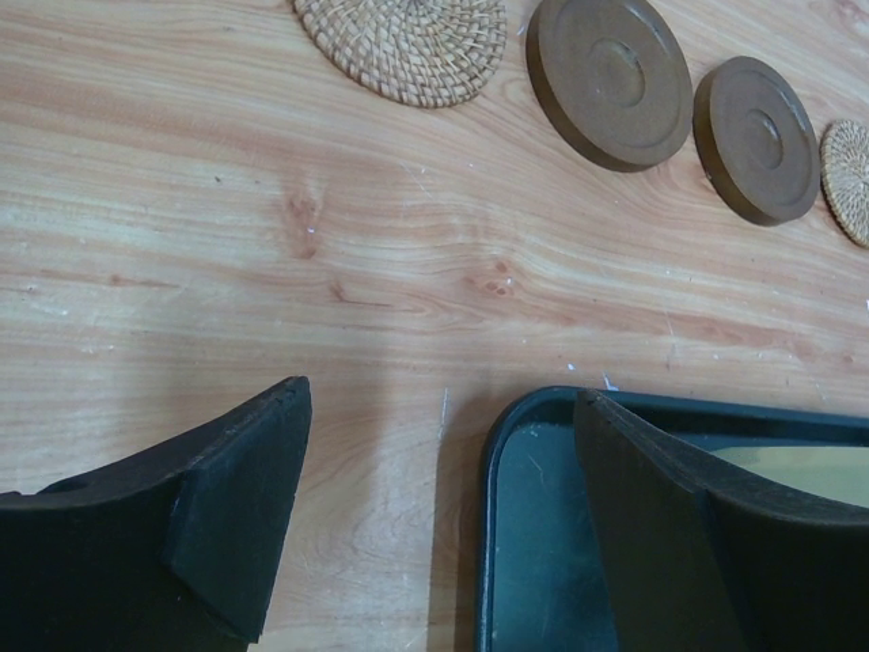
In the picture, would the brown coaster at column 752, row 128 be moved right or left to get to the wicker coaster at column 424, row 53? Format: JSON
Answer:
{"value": "left"}
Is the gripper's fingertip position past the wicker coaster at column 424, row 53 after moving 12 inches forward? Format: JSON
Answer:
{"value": true}
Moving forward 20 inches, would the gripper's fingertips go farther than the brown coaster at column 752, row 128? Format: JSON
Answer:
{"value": true}
